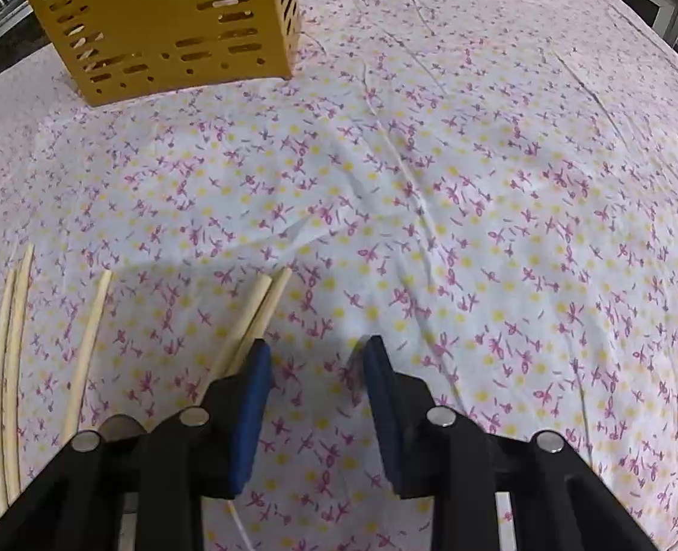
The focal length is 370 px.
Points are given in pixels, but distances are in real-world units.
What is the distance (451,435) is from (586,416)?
81mm

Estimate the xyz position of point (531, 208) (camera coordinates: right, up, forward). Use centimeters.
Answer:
(8.4, 2.8, 14.4)

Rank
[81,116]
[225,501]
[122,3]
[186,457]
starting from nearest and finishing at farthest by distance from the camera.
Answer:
[186,457] < [225,501] < [122,3] < [81,116]

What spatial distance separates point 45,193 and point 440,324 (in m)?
0.226

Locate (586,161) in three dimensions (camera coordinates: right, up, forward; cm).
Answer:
(12.7, 5.5, 15.1)

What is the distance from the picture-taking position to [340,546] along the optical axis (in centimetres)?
9.9

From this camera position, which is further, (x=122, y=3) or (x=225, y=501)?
(x=122, y=3)

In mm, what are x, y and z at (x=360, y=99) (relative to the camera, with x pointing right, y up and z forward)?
(12, 90, 176)

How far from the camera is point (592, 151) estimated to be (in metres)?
0.154

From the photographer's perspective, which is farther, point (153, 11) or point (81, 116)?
point (81, 116)

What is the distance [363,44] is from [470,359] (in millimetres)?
191

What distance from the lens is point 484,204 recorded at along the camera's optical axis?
14.6 cm

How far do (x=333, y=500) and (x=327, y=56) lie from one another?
22.5 centimetres

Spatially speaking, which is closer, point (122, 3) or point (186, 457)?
point (186, 457)

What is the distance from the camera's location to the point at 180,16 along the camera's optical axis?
149 mm

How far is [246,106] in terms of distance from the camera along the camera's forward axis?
180mm

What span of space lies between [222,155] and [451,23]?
18.4 centimetres

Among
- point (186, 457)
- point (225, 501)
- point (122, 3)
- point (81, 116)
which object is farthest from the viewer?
point (81, 116)

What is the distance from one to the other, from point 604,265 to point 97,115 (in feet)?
0.992

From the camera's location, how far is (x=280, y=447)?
114 mm

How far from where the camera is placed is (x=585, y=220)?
5.47 inches

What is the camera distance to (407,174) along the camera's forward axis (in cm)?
15.4

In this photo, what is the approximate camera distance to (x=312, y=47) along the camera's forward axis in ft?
0.657
